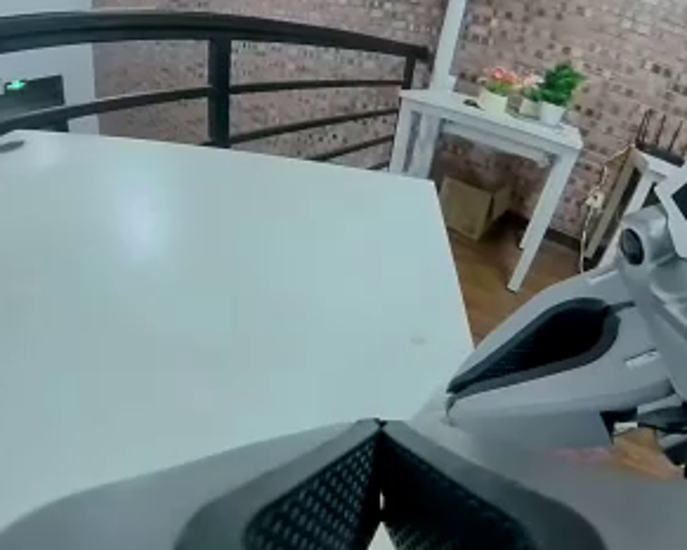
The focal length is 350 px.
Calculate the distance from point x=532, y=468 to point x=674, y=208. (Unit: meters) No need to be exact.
0.12 m

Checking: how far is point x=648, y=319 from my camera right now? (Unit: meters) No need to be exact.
0.11 m

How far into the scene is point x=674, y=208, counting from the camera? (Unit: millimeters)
108 mm

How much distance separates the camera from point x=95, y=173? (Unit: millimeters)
429 mm

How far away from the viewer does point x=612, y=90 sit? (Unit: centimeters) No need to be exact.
156 cm

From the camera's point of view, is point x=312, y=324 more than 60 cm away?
no

